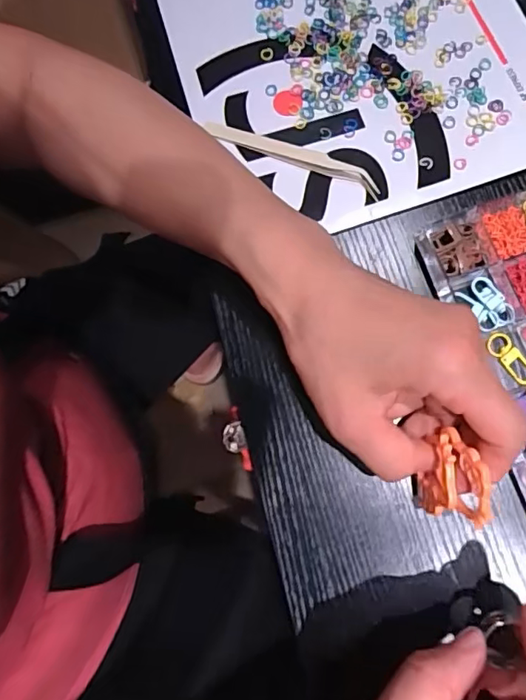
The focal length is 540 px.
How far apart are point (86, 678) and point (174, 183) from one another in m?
0.405

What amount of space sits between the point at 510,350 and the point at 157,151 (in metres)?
0.221

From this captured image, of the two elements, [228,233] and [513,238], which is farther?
[513,238]

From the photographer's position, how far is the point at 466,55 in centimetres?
31.8

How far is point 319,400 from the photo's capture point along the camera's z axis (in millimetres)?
251

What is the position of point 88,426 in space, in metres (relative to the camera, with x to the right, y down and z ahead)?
(-0.135, 0.054, 0.487)

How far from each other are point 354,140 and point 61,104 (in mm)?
172

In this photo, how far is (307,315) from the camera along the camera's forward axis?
0.811ft

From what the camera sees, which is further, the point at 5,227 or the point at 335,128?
the point at 5,227

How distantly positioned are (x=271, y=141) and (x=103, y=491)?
0.303 meters

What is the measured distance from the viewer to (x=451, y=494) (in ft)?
0.825

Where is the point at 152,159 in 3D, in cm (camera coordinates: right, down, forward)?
(-5.7, -10.2, 28.0)

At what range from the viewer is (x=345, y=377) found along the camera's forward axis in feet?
0.793

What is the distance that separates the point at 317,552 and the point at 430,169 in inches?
8.84

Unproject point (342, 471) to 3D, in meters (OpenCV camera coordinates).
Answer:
(0.044, 0.061, 0.303)

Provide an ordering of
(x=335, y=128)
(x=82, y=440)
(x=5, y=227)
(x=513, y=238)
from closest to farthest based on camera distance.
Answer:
(x=513, y=238)
(x=335, y=128)
(x=82, y=440)
(x=5, y=227)

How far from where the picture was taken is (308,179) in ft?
1.081

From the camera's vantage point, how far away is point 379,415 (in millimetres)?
243

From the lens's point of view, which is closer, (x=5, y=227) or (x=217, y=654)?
(x=217, y=654)

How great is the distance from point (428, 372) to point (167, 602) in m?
0.376

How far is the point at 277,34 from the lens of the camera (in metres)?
0.340

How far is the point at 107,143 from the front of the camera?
11.53 inches

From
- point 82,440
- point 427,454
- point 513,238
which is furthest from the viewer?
point 82,440
